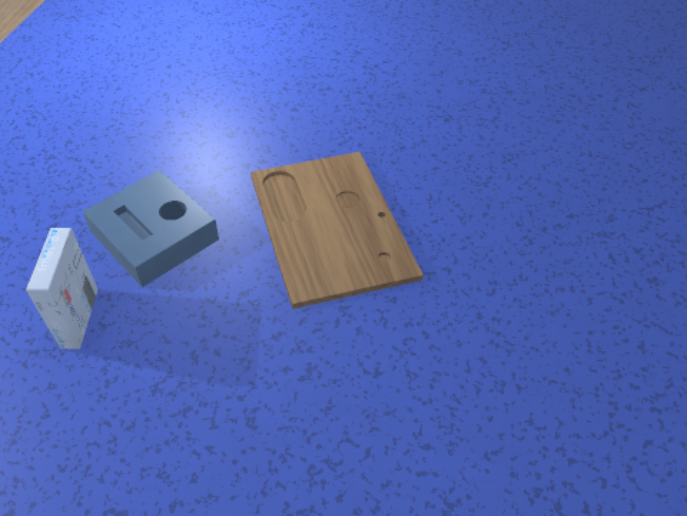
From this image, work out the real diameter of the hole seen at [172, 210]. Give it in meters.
0.031 m.
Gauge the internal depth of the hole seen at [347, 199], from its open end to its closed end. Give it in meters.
0.003 m.
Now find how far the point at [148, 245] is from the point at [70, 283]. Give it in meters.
0.096 m.
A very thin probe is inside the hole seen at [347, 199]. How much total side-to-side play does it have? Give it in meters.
0.029 m.
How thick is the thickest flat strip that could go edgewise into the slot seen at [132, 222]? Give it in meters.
0.014 m.
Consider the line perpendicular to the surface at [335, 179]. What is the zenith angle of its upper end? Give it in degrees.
0°.
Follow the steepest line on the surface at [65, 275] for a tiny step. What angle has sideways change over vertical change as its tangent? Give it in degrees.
0°.
